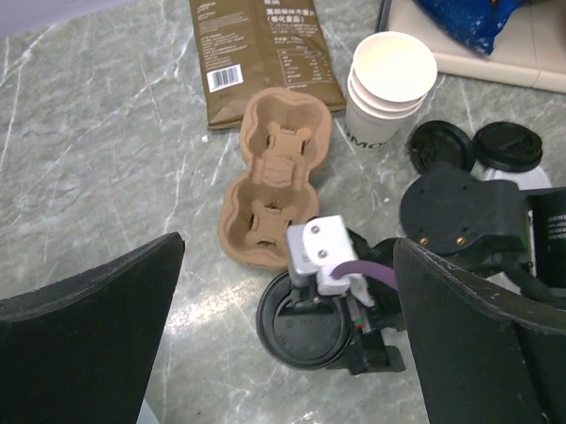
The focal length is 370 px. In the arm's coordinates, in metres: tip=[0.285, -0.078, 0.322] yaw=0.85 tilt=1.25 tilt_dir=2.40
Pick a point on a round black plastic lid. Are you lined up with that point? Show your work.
Round black plastic lid: pixel (305, 339)
Spot straight below the gripper: (282, 298)
Gap right in the picture: about 0.020 m
Gap up in the picture: about -0.034 m
Picture right, in the arm's axes = (cos(yaw), sin(yaw)) = (cos(0.85), sin(0.85)) = (0.660, 0.751)
Picture up, in the arm's axes = (-sin(yaw), cos(yaw)) = (-0.751, 0.660)
Move = gap right * picture right + gap up * picture up = 0.020 * (0.660, 0.751) + (-0.034) * (-0.751, 0.660) = (0.039, -0.007) m
New position = tip + move = (0.285, -0.078) + (0.039, -0.007) = (0.324, -0.085) m
Length of the move = sqrt(0.039^2 + (-0.007)^2) = 0.040 m
Lined up (within 0.02 m)? 0.040 >= 0.02, so no
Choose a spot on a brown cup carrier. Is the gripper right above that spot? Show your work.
Brown cup carrier: pixel (286, 126)
Spot straight below the gripper: (282, 298)
Gap right in the picture: about -0.001 m
Gap up in the picture: about 0.222 m
Picture right, in the arm's axes = (cos(yaw), sin(yaw)) = (cos(0.85), sin(0.85)) = (0.660, 0.751)
Picture up, in the arm's axes = (-sin(yaw), cos(yaw)) = (-0.751, 0.660)
Move = gap right * picture right + gap up * picture up = -0.001 * (0.660, 0.751) + 0.222 * (-0.751, 0.660) = (-0.167, 0.146) m
New position = tip + move = (0.285, -0.078) + (-0.167, 0.146) = (0.118, 0.068) m
Length of the move = sqrt((-0.167)^2 + 0.146^2) = 0.222 m
Lined up (within 0.02 m)? 0.222 >= 0.02, so no
